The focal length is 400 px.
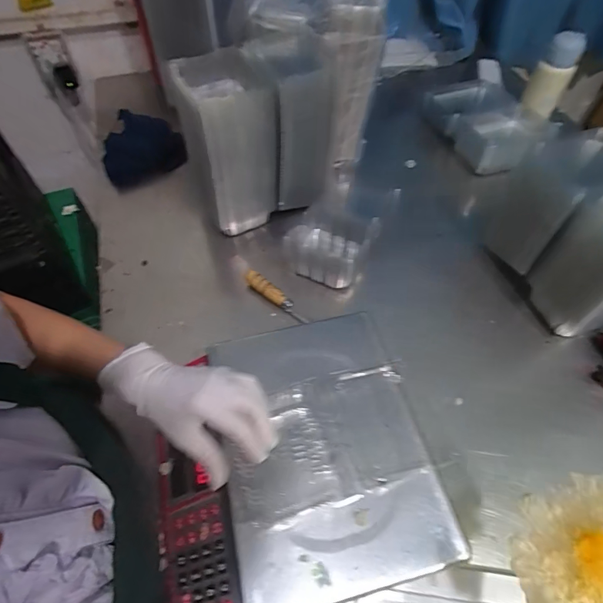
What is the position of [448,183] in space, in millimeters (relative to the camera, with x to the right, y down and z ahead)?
(312, -252, 847)

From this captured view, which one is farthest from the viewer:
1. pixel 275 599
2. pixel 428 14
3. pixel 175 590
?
pixel 428 14

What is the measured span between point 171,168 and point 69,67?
1.410 ft

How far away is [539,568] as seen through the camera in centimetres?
31.0

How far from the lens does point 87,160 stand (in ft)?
3.91

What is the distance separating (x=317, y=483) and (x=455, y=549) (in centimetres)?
14.5

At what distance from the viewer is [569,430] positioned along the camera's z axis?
55.9 centimetres

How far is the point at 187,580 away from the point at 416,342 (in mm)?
440

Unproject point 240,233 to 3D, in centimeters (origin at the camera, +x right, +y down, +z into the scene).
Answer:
(-11.4, -12.8, 74.6)

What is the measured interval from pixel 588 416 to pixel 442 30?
1082 mm

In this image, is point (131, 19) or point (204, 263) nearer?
point (204, 263)

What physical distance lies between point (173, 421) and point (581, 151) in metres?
0.69

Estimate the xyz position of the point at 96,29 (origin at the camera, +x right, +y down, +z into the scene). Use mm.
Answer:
(-496, -658, 963)

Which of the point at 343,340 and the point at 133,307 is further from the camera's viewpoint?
the point at 133,307

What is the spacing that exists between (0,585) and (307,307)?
54.7 centimetres

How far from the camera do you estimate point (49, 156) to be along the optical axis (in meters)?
1.20

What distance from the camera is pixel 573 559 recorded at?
29.9 cm

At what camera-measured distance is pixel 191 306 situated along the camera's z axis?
66.1cm

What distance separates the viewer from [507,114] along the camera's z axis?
0.92 metres

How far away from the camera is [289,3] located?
2.097 ft

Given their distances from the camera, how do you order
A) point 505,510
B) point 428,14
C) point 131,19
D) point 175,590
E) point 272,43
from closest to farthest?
point 175,590, point 505,510, point 272,43, point 131,19, point 428,14

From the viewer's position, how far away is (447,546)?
38.7 cm

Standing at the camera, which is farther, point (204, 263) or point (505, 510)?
point (204, 263)
